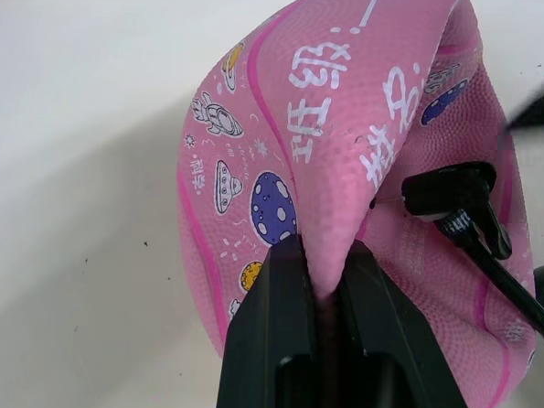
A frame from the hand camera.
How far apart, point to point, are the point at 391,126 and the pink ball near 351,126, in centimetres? 1.0 centimetres
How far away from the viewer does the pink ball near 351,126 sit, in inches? 2.8 inches
